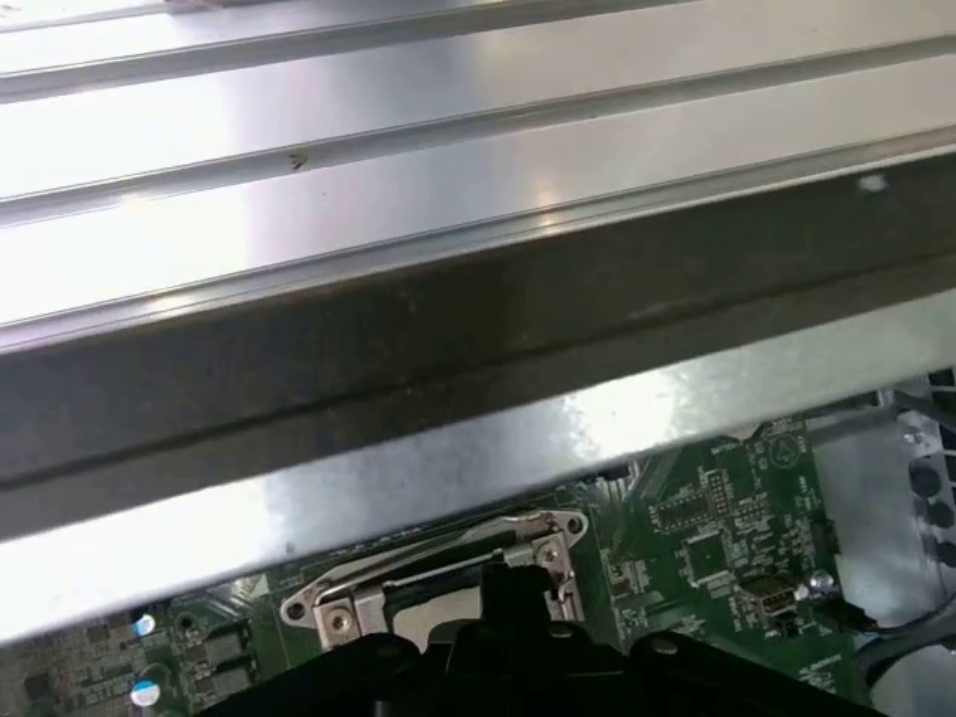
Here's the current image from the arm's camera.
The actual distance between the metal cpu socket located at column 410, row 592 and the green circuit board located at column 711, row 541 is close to 11 cm.
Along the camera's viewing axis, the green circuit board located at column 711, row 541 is 21 cm out.
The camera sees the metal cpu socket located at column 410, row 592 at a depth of 19 cm.
